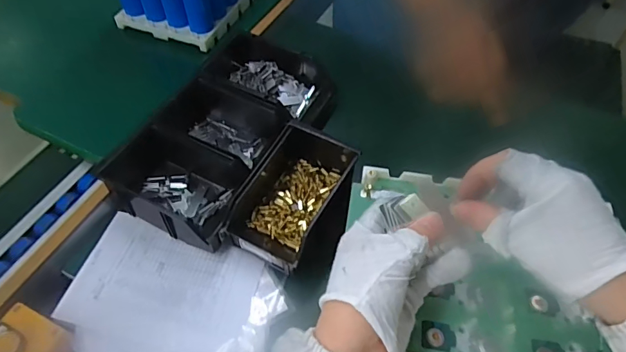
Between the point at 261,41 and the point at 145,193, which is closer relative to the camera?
the point at 145,193

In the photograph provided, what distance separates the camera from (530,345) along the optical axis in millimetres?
343

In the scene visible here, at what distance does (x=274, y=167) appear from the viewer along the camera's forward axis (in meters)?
0.603

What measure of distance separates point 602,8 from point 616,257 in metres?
2.208

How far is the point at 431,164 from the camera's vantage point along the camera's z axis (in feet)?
2.478

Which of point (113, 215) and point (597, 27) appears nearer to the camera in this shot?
point (113, 215)

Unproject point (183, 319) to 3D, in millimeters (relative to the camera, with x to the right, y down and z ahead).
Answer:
(-148, 163, 498)

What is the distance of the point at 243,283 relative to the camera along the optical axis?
52.7cm

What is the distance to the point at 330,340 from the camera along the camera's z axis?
11.35 inches

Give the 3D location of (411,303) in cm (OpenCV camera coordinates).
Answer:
(7.4, 9.7, 33.2)

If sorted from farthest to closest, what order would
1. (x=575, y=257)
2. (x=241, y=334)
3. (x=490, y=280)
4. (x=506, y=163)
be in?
(x=241, y=334)
(x=490, y=280)
(x=506, y=163)
(x=575, y=257)

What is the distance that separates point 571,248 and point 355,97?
1.706ft

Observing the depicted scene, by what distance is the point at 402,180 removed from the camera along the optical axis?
435 mm

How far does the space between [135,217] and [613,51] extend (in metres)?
1.808

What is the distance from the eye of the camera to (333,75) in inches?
29.27

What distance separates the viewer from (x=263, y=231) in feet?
1.789

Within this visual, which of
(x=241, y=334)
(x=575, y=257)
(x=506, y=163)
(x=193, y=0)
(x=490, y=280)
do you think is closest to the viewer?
(x=575, y=257)

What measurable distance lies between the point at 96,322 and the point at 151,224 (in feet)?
0.430

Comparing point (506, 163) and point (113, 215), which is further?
point (113, 215)

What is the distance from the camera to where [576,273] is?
0.271m

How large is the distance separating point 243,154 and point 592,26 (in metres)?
2.076

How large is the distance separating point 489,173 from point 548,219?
5.1 centimetres

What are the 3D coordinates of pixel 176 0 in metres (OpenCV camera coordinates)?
(-0.208, -0.267, 0.666)
